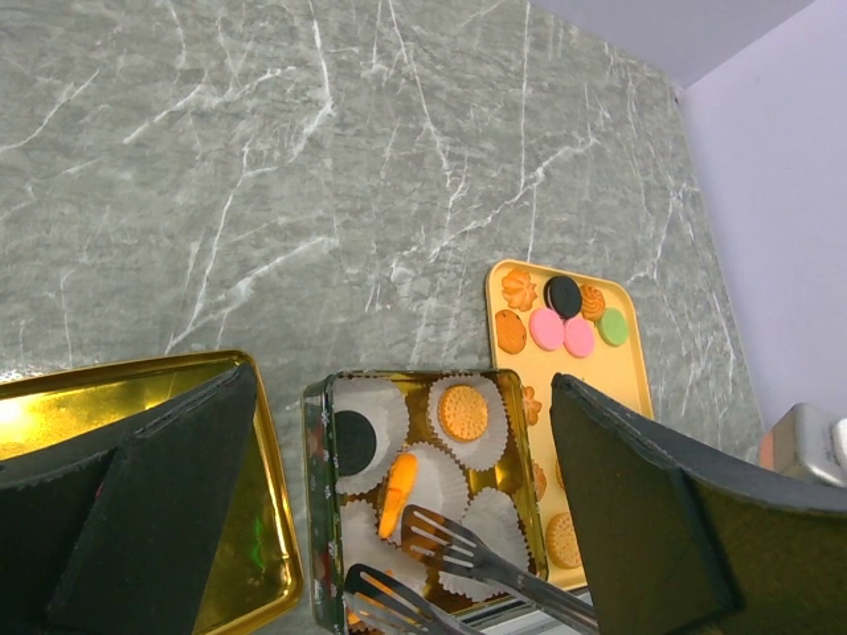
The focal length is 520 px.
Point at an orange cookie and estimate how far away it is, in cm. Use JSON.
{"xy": [510, 330], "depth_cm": 50.3}
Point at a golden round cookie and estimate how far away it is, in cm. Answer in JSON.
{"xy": [463, 409], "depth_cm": 43.6}
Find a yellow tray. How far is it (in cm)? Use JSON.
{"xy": [254, 585], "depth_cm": 33.1}
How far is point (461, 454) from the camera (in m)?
0.421
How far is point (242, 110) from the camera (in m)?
0.420
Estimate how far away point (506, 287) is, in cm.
51.8
